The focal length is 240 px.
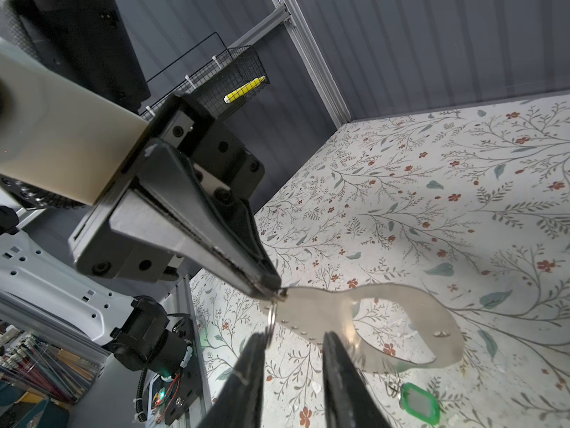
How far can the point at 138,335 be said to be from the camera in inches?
16.10

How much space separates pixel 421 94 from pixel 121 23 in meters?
0.659

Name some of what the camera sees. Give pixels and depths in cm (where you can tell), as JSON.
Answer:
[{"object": "small metal ring", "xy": [271, 322]}, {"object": "keyring", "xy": [372, 315]}, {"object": "green-tagged key", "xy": [419, 402], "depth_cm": 23.1}]

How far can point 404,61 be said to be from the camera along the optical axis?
57.2cm

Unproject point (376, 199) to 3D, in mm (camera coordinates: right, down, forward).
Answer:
(181, -27, 469)

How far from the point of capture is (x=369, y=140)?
2.124 feet

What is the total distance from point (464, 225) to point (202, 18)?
2.509 feet

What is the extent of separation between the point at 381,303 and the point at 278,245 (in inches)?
11.50

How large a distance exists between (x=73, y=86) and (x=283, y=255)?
1.491ft

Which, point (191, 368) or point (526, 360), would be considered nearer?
point (526, 360)

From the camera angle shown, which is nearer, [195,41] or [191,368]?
[191,368]

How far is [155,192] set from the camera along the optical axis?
11.2 cm

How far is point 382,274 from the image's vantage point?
349 mm

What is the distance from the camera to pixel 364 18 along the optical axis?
0.576m

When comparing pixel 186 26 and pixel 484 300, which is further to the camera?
pixel 186 26

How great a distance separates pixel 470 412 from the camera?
0.207 meters

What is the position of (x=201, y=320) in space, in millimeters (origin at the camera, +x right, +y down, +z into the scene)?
(-188, 223, 553)

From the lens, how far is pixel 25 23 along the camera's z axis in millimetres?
136
